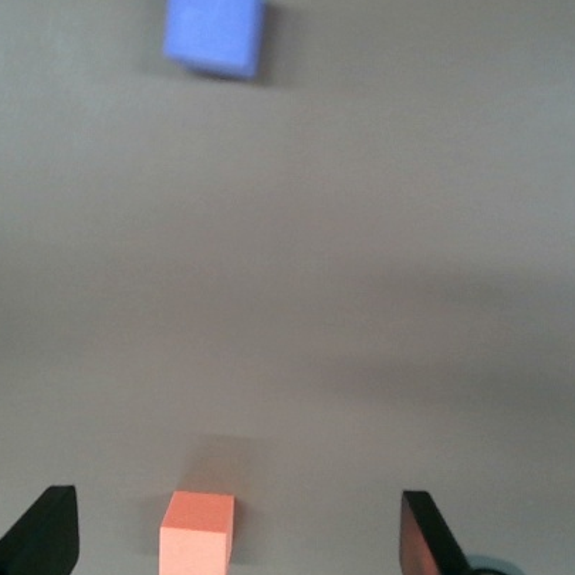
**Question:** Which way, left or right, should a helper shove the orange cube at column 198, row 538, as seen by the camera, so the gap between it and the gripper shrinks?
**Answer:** right

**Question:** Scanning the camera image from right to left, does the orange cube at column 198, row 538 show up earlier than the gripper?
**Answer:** no

